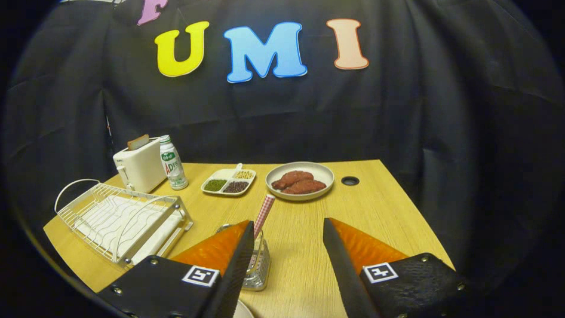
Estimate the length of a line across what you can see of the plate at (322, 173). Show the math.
Physical span: about 20.2 cm
Opposite edges: (266, 181), (333, 181)
Span in pixels = 333 - 266 = 67 px
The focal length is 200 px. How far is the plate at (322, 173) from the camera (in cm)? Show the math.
Distance from the camera = focal length * physical span / span in pixels = 200 * 20.2 / 67 = 60.3 cm
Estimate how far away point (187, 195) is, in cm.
52.8
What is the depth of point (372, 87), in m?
0.79
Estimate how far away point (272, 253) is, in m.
0.31
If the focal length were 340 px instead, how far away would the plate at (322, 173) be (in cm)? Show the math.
Distance from the camera = focal length * physical span / span in pixels = 340 * 20.2 / 67 = 102.5 cm
